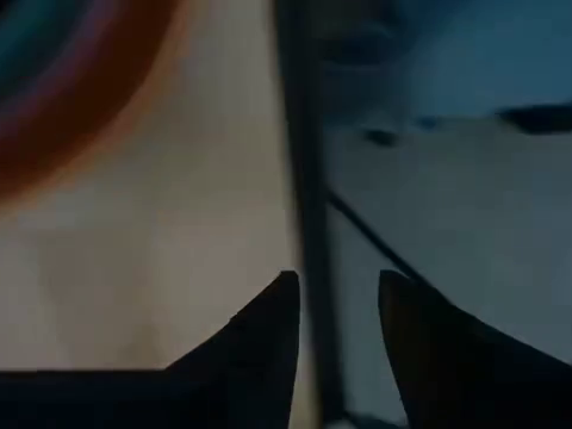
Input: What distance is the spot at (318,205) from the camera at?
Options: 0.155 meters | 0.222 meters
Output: 0.222 meters
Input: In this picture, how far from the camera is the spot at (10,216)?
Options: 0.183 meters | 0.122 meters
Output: 0.183 meters
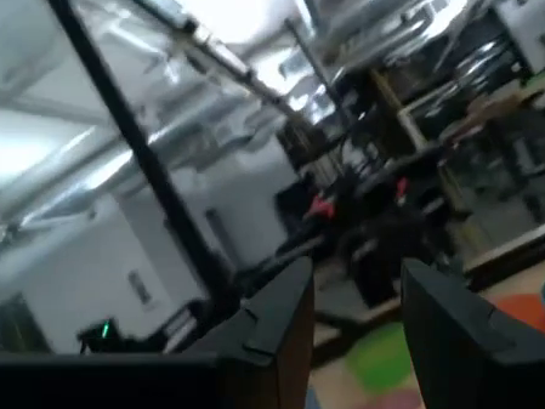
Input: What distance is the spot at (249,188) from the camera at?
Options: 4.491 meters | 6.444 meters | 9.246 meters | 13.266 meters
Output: 4.491 meters
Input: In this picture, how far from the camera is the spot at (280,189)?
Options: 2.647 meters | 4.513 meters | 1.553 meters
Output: 4.513 meters
